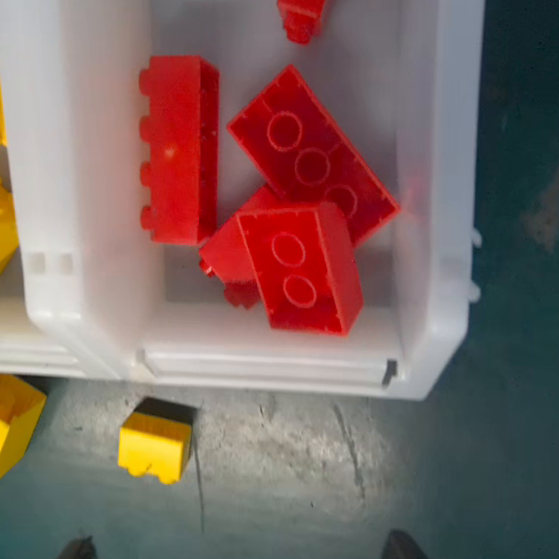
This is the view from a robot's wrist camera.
To head to the yellow lego seen at (x=152, y=438), should the red lego seen at (x=182, y=79) move down or up in the image? Down
Hey, quick question: would the yellow lego seen at (x=152, y=438) be too wide for the gripper if the fingers open to 2 centimeters? Reply YES or NO. YES
Give the horizontal direction the red lego seen at (x=182, y=79) has to move in to be centred in the image. Right
